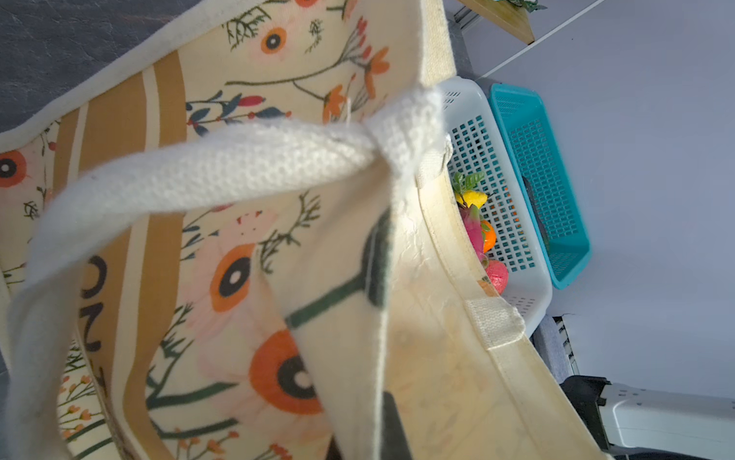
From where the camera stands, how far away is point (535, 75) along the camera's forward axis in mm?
756

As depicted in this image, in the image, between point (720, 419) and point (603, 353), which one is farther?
point (603, 353)

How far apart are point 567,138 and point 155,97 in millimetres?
807

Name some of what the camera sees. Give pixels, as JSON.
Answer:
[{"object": "white rope handle", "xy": [212, 169]}]

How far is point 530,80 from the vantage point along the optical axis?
76.4 centimetres

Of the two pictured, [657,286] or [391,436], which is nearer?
[391,436]

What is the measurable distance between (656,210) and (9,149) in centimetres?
91.4

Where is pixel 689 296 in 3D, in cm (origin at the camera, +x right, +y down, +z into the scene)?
(60.4, 11.6, 62.6)

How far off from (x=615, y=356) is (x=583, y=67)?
0.58 meters

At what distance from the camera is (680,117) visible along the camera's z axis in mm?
601

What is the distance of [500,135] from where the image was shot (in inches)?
21.48

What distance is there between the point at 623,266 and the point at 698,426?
1.242 ft

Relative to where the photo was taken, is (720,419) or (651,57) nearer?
(720,419)

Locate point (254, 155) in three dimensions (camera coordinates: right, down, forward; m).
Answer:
(-0.019, -0.012, 0.055)

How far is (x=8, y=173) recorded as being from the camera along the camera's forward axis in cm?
22.7

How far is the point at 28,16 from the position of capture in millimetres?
260

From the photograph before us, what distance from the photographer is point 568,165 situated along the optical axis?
0.73 metres

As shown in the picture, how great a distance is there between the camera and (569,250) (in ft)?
2.39
